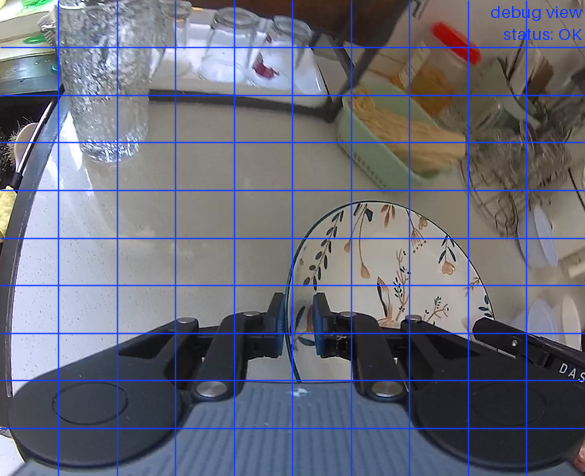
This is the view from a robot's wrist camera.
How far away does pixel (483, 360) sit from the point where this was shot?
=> 6.3 centimetres.
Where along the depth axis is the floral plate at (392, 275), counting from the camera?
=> 21.7 centimetres.
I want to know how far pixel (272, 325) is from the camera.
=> 10.1 centimetres.
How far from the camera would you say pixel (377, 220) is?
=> 21.5 centimetres.
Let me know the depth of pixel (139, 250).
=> 21.4 centimetres.
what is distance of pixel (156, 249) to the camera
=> 22.0 centimetres.
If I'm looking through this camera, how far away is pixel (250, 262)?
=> 24.3 centimetres.
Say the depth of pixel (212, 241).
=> 23.9 centimetres.
